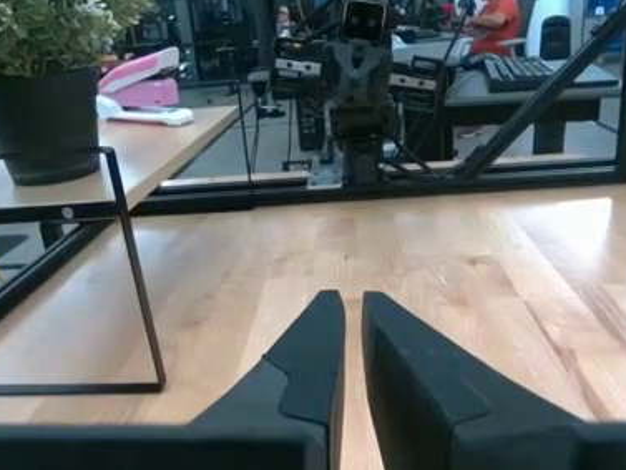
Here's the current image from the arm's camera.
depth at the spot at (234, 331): 46.2 centimeters
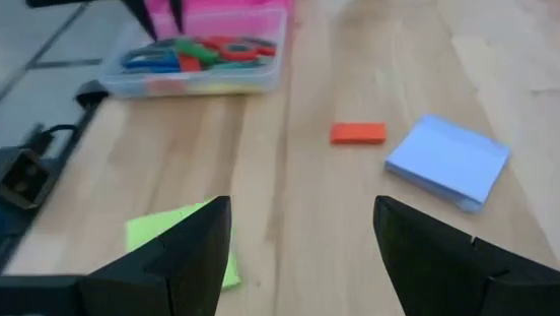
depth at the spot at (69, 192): 31.2 centimeters
